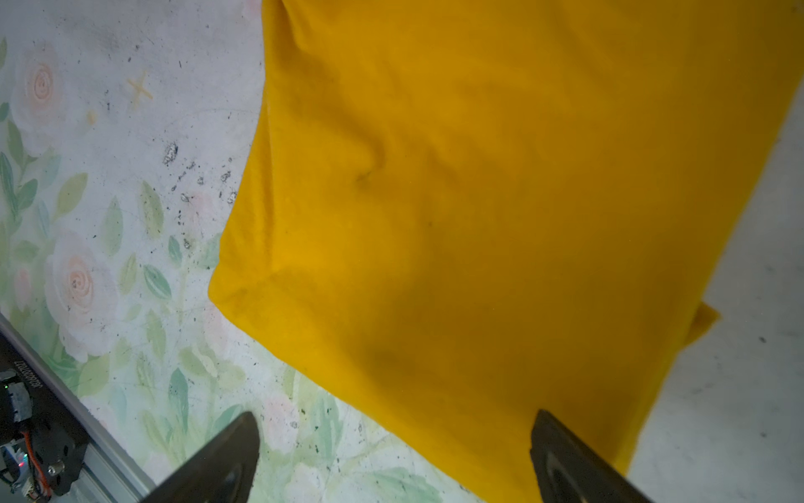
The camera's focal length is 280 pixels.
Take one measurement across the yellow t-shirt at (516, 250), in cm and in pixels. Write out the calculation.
True span ≈ 24.0 cm
Endpoints: (220, 250), (720, 250)
Span in the image = 720 − 220 = 500 px
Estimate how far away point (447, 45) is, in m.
0.122
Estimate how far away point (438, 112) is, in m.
0.127
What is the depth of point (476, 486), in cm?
14.2
